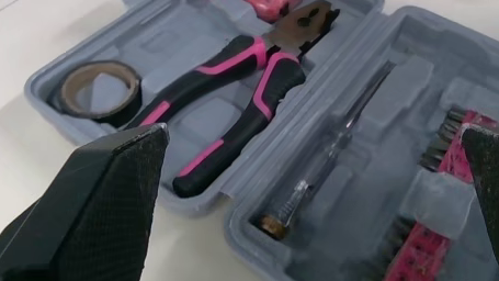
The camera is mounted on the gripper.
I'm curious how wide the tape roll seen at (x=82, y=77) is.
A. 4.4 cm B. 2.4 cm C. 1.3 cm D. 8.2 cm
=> A
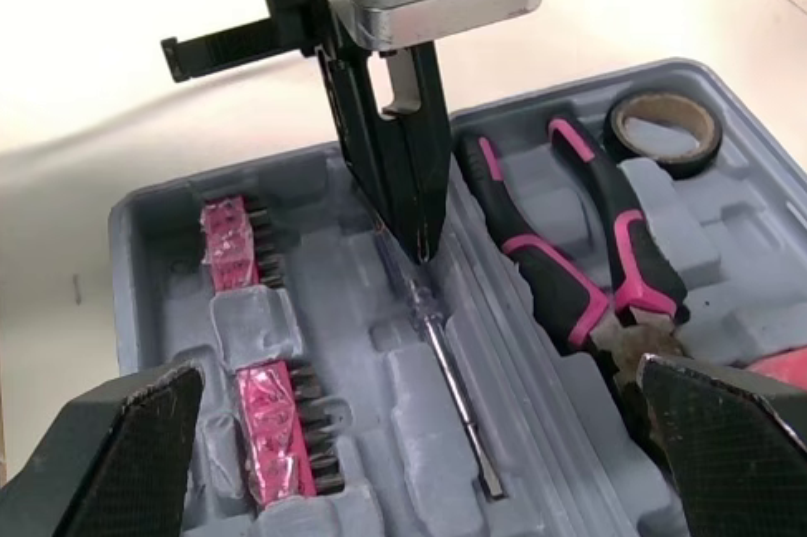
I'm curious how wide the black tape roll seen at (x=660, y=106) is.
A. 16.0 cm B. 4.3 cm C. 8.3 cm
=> B
